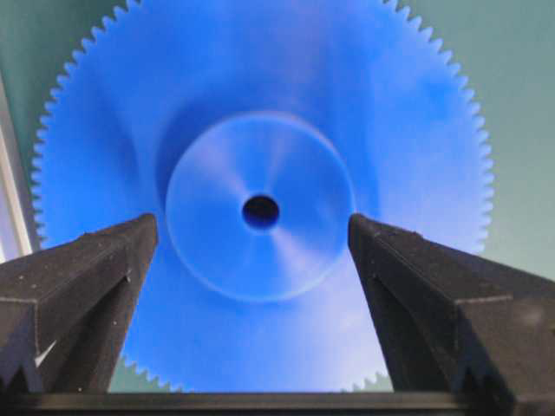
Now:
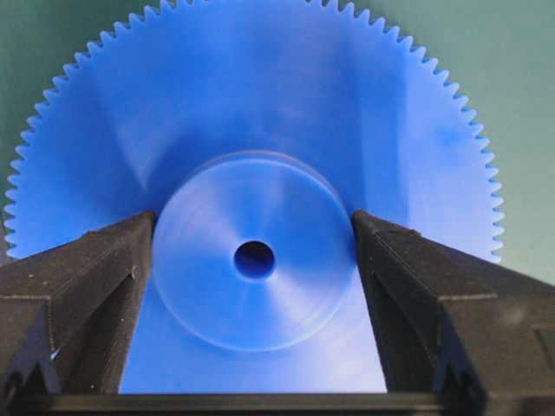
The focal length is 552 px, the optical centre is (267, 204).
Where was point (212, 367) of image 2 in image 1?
[227, 335]
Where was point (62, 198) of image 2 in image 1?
[83, 169]
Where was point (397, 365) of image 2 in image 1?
on the gripper
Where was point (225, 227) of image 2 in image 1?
[234, 183]
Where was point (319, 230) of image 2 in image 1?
[321, 182]
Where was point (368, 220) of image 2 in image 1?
on the gripper
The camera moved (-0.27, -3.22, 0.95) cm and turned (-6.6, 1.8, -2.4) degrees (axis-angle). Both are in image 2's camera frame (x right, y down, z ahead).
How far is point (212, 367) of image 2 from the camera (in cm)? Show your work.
In image 1: (227, 335)
Lens distortion: small
Without the rotation = (227, 335) rotated by (6.6, -1.8, 2.4) degrees = (206, 268)
Disparity in y = 268 - 367 = -99 px
Pixels from centre = 268 - 204 = 64 px
Depth = (focal length * move down - pixels from centre * move ahead) / disparity = (552 * (-3.22) - 64 * 0.95) / (-99) = (-1777.44 - 60.8) / (-99) = -1838.24 / (-99) = 18.6 cm
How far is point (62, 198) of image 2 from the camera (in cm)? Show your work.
In image 1: (83, 169)
Lens distortion: small
Without the rotation = (83, 169) rotated by (6.6, -1.8, 2.4) degrees = (64, 95)
Disparity in y = 95 - 198 = -103 px
Pixels from centre = 95 - 204 = -109 px
Depth = (focal length * move down - pixels from centre * move ahead) / disparity = (552 * (-3.22) - (-109) * 0.95) / (-103) = (-1777.44 - (-103.55)) / (-103) = -1673.89 / (-103) = 16.3 cm
